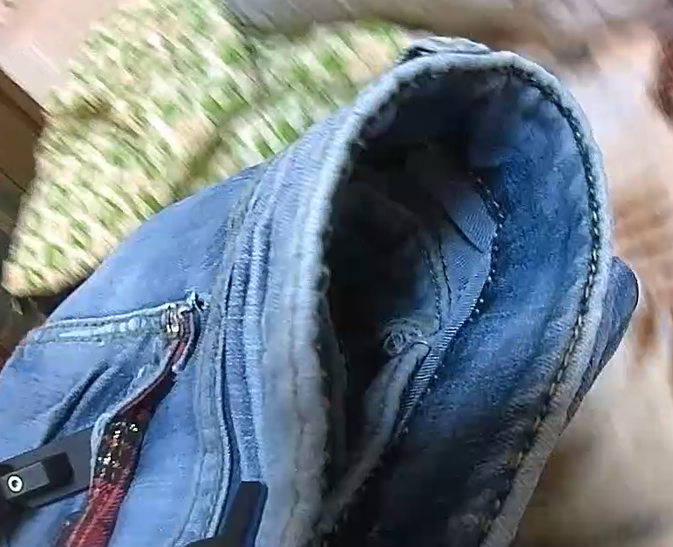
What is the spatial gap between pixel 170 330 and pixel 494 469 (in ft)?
0.340

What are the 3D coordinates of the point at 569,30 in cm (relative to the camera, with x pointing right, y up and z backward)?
(17.8, 19.6, -36.0)

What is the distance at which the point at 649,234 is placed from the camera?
9.35 inches

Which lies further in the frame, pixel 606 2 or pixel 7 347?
pixel 7 347

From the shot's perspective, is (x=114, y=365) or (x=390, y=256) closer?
(x=390, y=256)

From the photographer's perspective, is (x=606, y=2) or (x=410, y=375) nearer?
(x=410, y=375)

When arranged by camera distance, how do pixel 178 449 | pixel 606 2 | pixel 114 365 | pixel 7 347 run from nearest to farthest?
pixel 178 449 → pixel 114 365 → pixel 606 2 → pixel 7 347

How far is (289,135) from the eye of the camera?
51.0 centimetres

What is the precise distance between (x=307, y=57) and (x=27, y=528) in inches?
19.86

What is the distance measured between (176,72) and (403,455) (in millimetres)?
580

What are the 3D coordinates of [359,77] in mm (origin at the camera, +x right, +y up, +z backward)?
(22, 191, -498)

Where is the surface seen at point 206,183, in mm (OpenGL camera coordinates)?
(-140, 100, -567)

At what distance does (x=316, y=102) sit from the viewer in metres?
0.519

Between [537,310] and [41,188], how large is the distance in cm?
74.5

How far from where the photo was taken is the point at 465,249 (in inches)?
3.87

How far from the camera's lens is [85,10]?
1005 millimetres

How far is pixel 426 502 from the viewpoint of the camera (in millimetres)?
78

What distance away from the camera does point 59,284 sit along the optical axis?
2.184 ft

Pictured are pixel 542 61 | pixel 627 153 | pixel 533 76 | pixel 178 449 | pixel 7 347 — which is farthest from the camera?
pixel 7 347

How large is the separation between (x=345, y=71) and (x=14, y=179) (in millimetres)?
959

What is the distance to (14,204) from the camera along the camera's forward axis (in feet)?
3.557

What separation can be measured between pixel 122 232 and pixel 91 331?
1.582ft

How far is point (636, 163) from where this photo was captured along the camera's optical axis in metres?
0.273
